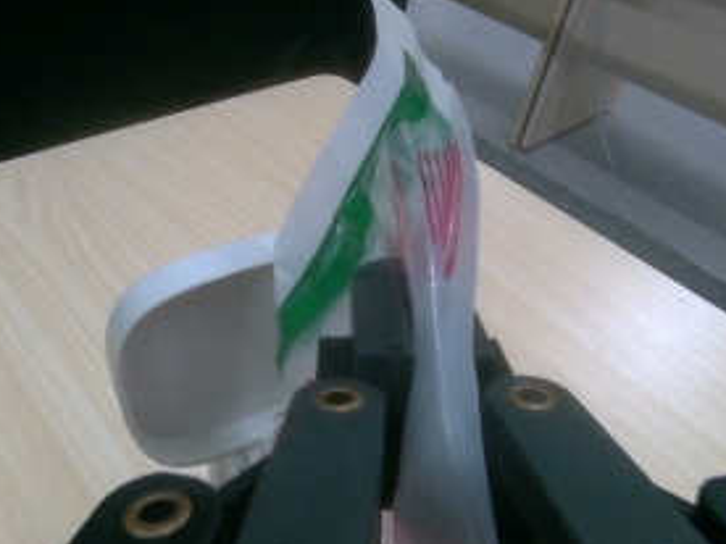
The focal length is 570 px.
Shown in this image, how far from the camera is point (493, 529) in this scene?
0.231 feet

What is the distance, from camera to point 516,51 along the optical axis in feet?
7.10

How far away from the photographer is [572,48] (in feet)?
5.06

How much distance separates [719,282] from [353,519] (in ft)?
5.50

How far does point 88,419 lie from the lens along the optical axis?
29.9 cm

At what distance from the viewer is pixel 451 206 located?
0.09 meters

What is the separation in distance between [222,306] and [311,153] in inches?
14.80

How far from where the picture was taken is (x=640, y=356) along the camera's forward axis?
15.10 inches

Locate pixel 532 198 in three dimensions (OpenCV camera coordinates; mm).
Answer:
(148, -64, 502)

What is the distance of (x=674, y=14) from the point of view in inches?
52.20

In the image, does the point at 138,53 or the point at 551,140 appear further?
the point at 551,140

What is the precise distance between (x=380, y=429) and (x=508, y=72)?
224.1 cm

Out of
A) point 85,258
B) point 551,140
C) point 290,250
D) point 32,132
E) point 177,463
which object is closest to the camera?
point 290,250

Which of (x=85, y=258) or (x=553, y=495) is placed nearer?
(x=553, y=495)

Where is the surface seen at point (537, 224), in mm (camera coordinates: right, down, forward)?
(144, -39, 476)

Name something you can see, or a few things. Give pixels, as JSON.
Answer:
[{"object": "bag", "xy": [409, 172]}]

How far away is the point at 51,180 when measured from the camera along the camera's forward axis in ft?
1.42

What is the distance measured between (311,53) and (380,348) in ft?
3.40
